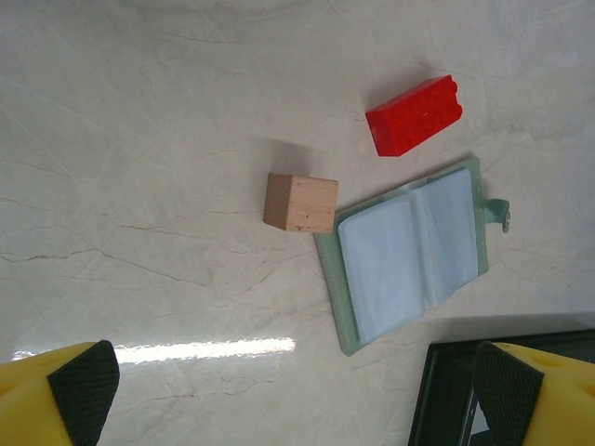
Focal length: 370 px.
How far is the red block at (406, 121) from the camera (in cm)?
25.5
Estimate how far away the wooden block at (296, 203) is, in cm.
21.2
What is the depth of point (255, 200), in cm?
21.3
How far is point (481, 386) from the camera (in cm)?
9.0
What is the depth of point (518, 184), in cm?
33.3
